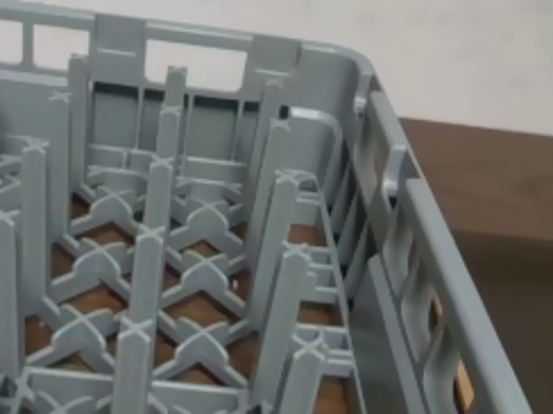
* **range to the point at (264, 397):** 30.6 centimetres
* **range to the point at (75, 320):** 31.5 centimetres
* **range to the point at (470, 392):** 25.0 centimetres
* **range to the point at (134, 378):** 22.2 centimetres
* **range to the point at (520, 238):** 47.3 centimetres
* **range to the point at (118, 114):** 45.7 centimetres
